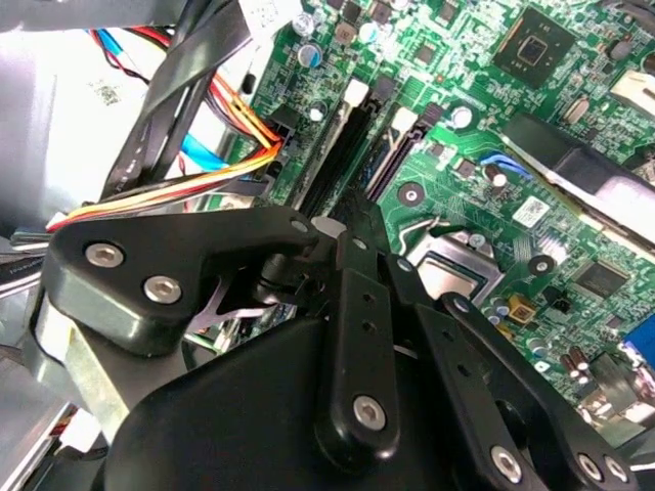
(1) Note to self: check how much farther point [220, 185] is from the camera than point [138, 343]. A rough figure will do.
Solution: 7 centimetres
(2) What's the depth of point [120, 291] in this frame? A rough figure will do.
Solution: 7 centimetres
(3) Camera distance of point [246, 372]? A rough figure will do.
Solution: 7 centimetres
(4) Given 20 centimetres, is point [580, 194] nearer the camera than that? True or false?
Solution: true
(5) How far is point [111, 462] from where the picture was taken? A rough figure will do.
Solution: 5 centimetres
